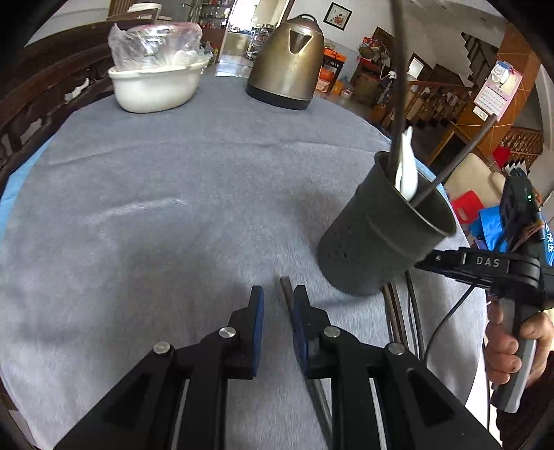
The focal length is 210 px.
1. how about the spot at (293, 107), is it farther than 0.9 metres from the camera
Nope.
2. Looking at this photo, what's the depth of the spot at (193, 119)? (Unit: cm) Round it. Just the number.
28
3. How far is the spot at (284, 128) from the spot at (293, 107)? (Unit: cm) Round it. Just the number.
12
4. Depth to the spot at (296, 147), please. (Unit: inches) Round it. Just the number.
12
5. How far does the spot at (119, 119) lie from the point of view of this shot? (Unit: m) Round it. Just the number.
0.23
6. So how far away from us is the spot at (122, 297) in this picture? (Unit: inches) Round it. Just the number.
5
